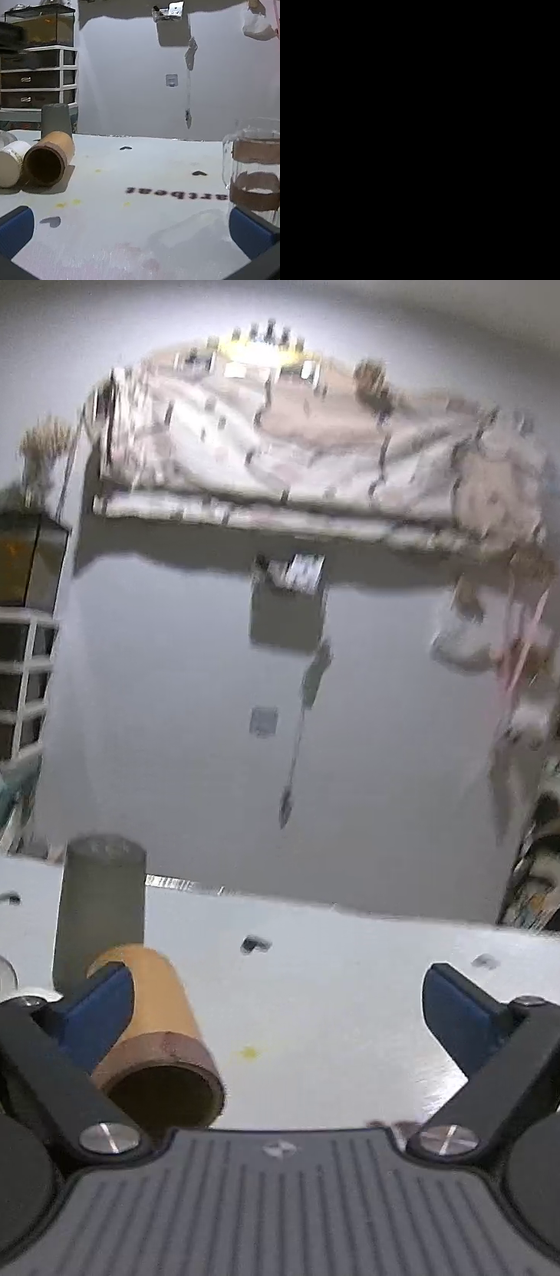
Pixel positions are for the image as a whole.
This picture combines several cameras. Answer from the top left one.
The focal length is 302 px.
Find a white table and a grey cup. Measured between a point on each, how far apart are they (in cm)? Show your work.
White table: pixel (148, 177), depth ≈ 51.7 cm
Grey cup: pixel (57, 122), depth ≈ 60.6 cm
Gap across the image ≈ 20.7 cm
Depth gap = 60.6 − 51.7 = 8.9 cm
Distance = √(gap across the image² + depth gap²) = √(20.7² + 8.9²) = 22.5 cm
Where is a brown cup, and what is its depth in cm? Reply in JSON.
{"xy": [48, 160], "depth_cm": 49.8}
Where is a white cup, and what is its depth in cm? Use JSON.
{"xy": [6, 166], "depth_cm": 44.7}
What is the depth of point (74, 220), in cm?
36.4
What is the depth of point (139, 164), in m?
0.58
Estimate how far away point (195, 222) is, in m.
0.36
